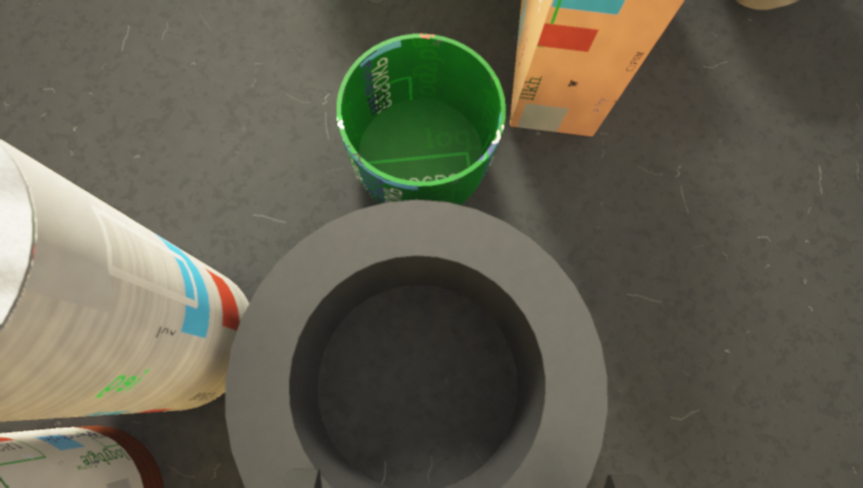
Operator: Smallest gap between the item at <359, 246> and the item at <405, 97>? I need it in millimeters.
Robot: 7
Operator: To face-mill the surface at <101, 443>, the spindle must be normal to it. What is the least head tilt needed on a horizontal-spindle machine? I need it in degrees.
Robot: 0
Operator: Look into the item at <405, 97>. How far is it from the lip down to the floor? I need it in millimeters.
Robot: 40
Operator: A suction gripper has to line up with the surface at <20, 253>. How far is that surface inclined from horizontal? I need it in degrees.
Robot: 45
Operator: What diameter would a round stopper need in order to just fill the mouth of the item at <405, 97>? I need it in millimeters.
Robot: 56
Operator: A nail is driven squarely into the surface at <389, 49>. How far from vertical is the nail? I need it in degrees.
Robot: 89
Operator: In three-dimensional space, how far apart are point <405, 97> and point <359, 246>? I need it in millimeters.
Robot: 88
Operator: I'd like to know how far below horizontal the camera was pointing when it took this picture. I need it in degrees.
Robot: 75
